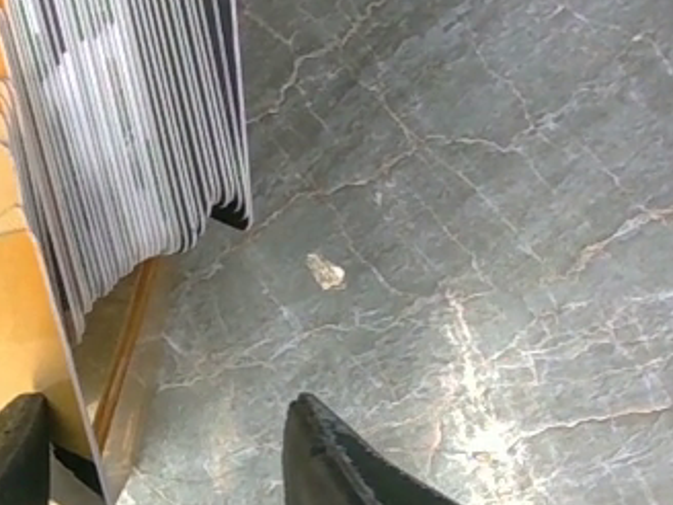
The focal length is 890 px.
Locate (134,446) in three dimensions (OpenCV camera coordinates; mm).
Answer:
(-51, 49, 218)

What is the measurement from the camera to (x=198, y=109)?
0.135m

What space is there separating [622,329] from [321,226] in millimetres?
70

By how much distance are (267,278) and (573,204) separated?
0.069 meters

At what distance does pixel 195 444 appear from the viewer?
217 millimetres

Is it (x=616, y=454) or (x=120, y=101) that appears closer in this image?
(x=120, y=101)

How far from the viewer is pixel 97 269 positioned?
134mm

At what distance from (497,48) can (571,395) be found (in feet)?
0.258

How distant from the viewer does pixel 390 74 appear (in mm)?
201

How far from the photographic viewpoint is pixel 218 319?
0.212 meters

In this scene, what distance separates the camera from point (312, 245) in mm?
208

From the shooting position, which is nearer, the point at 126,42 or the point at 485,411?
the point at 126,42

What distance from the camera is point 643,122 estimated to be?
202 mm

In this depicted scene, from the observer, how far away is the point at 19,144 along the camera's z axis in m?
0.122

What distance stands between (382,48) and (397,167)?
2.6 cm

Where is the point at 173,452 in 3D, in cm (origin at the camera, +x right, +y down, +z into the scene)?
(-4.1, 5.0, 21.7)

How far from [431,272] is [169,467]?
0.081m

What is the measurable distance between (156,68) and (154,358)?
0.330 ft

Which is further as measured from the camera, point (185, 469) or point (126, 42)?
point (185, 469)

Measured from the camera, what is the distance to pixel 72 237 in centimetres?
13.0

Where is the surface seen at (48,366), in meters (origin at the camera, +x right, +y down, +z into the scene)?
(-0.045, 0.018, 0.133)
